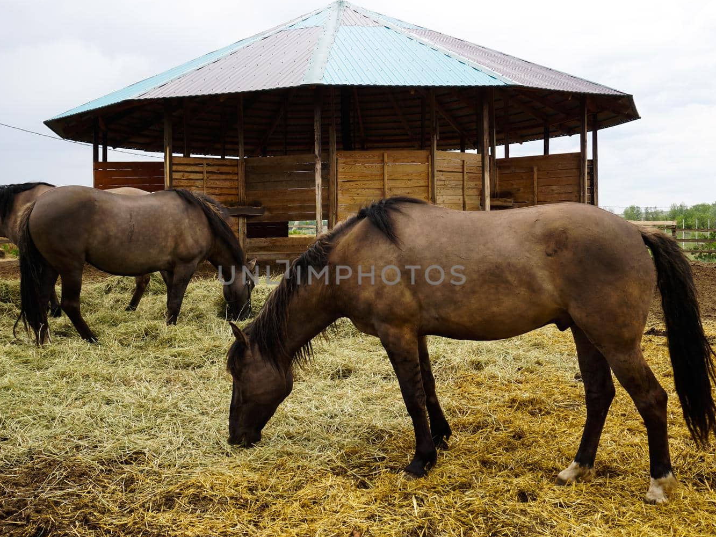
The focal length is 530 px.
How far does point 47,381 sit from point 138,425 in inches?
54.6

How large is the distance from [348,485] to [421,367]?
3.16 feet

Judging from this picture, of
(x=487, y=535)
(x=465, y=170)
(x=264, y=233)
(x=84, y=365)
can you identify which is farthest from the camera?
(x=264, y=233)

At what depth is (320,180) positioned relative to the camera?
35.2 feet

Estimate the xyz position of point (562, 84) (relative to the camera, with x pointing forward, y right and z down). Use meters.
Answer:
(12.26, 4.67, -4.21)

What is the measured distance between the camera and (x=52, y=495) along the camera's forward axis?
8.90 feet

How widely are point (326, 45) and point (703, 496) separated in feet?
38.6

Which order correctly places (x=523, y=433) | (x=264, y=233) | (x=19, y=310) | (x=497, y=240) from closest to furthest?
1. (x=497, y=240)
2. (x=523, y=433)
3. (x=19, y=310)
4. (x=264, y=233)

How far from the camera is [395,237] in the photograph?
313cm

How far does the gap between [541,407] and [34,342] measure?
5164mm

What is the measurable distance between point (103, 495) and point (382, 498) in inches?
57.8

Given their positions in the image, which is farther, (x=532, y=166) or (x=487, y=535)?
(x=532, y=166)

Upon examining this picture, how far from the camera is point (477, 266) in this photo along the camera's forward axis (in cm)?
295

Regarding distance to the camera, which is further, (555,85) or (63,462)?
(555,85)

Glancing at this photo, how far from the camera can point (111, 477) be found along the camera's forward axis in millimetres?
2921

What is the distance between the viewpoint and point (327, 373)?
494 cm

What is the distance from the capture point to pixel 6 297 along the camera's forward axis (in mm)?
6974

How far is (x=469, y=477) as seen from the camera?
3.00 m

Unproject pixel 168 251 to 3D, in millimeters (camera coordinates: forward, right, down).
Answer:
(6506, -2371, -212)

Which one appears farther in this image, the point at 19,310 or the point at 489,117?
the point at 489,117

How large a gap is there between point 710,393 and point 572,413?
1.22 meters

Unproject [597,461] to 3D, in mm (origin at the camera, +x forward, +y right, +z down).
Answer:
(3199, 1431, 1158)

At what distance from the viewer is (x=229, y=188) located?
11377mm
